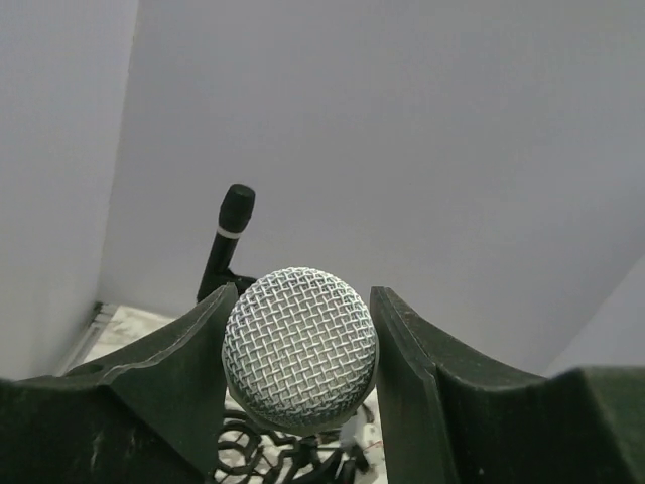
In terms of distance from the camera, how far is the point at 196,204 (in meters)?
0.817

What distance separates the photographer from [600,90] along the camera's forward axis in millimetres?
758

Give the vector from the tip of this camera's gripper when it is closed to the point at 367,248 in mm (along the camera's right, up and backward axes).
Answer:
(102, 15, -746)

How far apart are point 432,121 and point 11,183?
67.5 cm

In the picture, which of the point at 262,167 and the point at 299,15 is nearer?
the point at 299,15

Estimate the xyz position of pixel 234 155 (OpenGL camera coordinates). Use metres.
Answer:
(-0.179, 0.179, -0.776)

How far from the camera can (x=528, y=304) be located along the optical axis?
1.006 meters

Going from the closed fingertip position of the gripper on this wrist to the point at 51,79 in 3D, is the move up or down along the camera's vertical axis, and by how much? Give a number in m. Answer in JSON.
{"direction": "up", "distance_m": 0.219}

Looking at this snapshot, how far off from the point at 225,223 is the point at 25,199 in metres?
0.242

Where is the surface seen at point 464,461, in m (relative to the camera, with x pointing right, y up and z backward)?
(0.022, -0.034, -0.062)

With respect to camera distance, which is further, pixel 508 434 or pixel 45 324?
pixel 45 324

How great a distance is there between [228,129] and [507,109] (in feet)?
1.782

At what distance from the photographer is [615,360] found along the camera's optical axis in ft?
3.097

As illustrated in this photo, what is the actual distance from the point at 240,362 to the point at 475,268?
36.03 inches

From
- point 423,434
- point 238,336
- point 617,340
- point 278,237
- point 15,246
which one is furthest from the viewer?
point 617,340

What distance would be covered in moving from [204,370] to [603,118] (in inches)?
37.30

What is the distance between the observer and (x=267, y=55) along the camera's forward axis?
694 mm

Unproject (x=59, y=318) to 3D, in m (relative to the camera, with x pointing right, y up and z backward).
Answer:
(-0.479, -0.129, -0.706)

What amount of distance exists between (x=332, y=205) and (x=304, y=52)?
11.70 inches

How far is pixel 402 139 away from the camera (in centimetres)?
78.2

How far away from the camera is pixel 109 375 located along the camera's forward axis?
0.062m

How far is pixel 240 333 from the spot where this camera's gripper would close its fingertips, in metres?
0.041

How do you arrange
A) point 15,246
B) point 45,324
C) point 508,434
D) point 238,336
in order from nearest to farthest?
point 508,434 < point 238,336 < point 15,246 < point 45,324

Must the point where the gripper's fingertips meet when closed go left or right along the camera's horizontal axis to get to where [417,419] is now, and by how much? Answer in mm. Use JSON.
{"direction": "right", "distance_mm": 25}

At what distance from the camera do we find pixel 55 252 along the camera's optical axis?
2.014ft

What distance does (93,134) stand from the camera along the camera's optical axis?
0.627m

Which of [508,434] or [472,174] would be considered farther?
[472,174]
